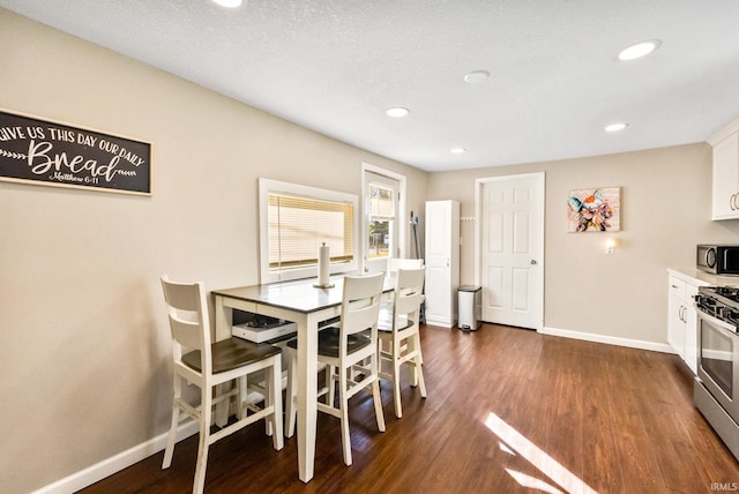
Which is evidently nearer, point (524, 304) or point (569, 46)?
point (569, 46)

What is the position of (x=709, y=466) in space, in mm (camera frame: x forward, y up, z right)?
(1886, -1236, 1910)

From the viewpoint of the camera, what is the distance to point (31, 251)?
1585 mm

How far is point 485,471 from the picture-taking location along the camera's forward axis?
187 cm

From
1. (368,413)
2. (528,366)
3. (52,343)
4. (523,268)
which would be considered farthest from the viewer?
(523,268)

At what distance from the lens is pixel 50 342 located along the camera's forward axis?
165 centimetres

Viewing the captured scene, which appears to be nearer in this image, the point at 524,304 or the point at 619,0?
the point at 619,0

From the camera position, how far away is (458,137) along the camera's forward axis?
11.2 feet

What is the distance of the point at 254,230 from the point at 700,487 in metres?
3.06

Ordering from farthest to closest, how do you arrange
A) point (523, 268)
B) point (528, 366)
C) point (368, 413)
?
point (523, 268) → point (528, 366) → point (368, 413)

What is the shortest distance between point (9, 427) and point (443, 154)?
4109mm

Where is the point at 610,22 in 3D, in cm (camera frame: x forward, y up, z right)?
(155, 104, 111)

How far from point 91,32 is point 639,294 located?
17.3ft

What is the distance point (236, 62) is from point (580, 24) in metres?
1.80

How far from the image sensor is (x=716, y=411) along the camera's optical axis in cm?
218

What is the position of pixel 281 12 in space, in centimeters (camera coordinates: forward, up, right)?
(150, 105, -39)

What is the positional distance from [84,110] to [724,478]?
3904 millimetres

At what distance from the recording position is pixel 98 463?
181 cm

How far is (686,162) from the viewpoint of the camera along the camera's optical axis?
3.64 metres

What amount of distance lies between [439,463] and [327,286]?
1341mm

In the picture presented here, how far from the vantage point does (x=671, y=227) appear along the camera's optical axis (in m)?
3.72

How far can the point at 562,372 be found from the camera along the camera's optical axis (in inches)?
126

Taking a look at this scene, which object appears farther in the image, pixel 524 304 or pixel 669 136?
pixel 524 304
